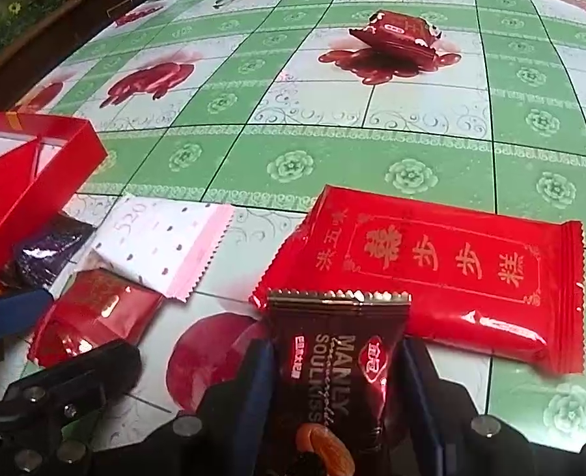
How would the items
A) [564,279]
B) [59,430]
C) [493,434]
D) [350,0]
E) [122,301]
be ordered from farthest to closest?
[350,0] > [122,301] > [564,279] > [59,430] > [493,434]

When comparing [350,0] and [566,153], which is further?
[350,0]

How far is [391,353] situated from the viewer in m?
0.11

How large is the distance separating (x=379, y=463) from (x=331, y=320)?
45 millimetres

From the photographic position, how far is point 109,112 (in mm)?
288

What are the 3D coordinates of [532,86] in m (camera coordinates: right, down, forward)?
(0.143, -0.095, 0.200)

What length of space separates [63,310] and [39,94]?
1.185ft

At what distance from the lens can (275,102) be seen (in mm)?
234

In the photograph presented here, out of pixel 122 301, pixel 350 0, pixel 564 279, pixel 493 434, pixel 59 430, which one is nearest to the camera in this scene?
pixel 493 434

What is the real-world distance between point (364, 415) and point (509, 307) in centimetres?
5.7

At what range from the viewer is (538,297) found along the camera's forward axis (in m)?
0.11

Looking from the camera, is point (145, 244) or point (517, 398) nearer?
point (517, 398)

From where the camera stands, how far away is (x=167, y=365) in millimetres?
142

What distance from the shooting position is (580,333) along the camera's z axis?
0.342 feet

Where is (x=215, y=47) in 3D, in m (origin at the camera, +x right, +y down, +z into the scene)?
(-0.071, -0.165, 0.318)

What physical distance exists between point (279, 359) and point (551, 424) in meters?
0.09

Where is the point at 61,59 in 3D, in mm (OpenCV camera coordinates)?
(-775, -582, 1063)

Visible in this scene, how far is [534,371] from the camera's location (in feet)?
0.36

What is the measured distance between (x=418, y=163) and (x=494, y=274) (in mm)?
75

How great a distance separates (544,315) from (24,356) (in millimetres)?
223

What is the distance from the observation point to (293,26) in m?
0.31

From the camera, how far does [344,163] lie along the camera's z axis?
0.615 feet
